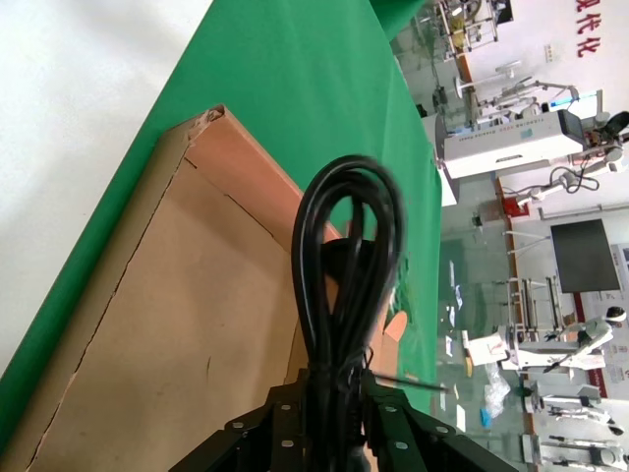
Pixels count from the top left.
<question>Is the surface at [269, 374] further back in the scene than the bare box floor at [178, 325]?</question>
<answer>Yes</answer>
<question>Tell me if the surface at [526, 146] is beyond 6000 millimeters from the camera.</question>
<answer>No</answer>
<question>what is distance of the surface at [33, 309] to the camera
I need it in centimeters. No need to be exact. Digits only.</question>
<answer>16</answer>
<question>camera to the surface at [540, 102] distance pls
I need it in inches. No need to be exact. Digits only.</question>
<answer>219</answer>
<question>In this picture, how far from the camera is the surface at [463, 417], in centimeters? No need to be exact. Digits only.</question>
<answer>341</answer>
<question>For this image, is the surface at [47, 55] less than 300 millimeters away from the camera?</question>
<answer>Yes</answer>
